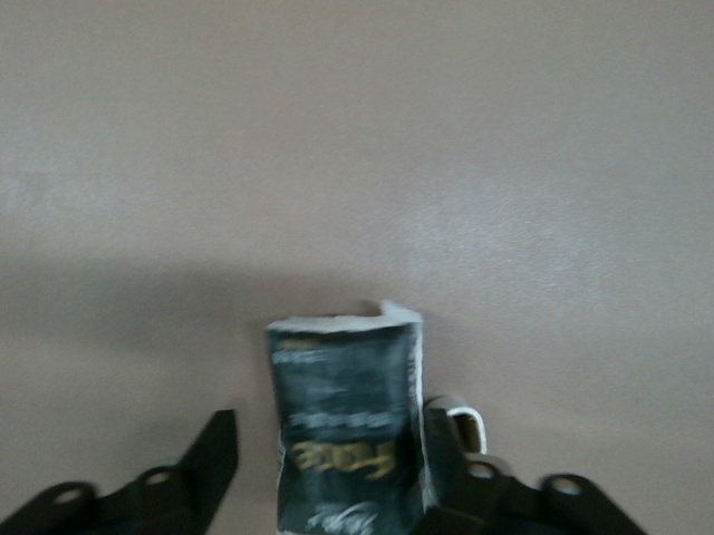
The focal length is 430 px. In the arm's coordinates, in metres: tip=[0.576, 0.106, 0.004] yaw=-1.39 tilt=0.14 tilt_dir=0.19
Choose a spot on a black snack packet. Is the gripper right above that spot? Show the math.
Black snack packet: at (353, 478)
Going straight down, the gripper lands at: (331, 426)
Offset right in the image ≈ 0.009 m
Offset up in the image ≈ -0.011 m
Image right, in the arm's axes = (cos(yaw), sin(yaw)) = (cos(-1.39), sin(-1.39)) = (0.180, -0.984)
Image up, in the arm's axes = (-sin(yaw), cos(yaw)) = (0.984, 0.180)
Move = offset right × image right + offset up × image up = 0.009 × (0.180, -0.984) + (-0.011) × (0.984, 0.180) = (-0.009, -0.011) m
Target = tip + move = (0.576, 0.106) + (-0.009, -0.011) = (0.567, 0.095) m
Length of the move = √((-0.009)² + (-0.011)²) = 0.014 m
Lined up (within 0.02 m)? 0.014 < 0.02, so yes
